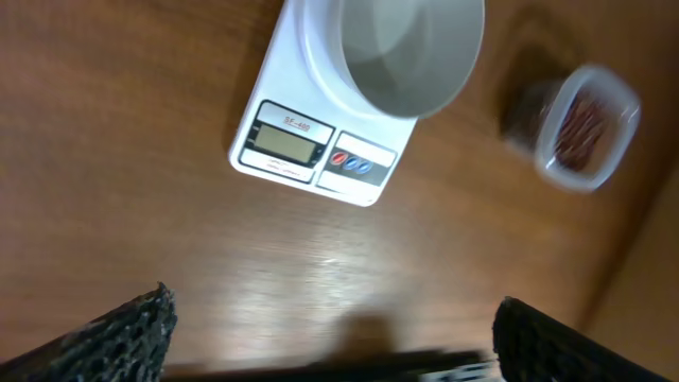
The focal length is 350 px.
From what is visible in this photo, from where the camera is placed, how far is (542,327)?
7.7 cm

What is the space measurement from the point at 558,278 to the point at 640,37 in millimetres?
408

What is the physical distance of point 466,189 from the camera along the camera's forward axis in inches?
16.93

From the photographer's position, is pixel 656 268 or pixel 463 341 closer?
pixel 463 341

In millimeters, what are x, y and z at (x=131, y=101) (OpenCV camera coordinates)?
(-146, -63, 239)

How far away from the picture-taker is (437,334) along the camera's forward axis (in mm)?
509

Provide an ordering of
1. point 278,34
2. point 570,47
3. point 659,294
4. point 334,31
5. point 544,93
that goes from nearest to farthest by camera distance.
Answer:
point 334,31 → point 278,34 → point 544,93 → point 570,47 → point 659,294

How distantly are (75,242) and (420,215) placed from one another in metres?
0.330

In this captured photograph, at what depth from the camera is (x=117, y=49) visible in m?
0.226

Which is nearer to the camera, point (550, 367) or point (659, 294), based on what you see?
point (550, 367)

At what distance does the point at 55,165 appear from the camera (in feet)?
0.761

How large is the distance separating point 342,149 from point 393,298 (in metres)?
0.227

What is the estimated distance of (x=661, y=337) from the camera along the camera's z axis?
0.689 m

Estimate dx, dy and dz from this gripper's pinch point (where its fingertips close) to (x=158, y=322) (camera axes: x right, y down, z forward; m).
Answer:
(-0.046, 0.000, -0.008)

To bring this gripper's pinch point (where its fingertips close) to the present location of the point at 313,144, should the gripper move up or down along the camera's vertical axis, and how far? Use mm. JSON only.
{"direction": "up", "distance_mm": 73}

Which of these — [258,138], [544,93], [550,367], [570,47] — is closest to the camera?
[550,367]

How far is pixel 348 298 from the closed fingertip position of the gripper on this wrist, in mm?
319

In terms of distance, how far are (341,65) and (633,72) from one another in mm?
545

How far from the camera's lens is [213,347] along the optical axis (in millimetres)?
338

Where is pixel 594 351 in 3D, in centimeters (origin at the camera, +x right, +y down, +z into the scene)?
(4.8, 3.1, 6.5)

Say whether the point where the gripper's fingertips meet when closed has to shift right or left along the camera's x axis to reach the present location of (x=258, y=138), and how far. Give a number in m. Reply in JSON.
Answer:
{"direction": "left", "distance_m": 0.063}

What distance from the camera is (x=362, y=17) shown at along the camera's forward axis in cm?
25.2

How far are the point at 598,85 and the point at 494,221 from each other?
20.2 cm

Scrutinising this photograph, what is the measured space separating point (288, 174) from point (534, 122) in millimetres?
279

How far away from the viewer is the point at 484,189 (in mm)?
446

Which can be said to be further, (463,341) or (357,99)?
(463,341)

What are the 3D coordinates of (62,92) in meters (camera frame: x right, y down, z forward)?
(-0.180, -0.064, 0.221)
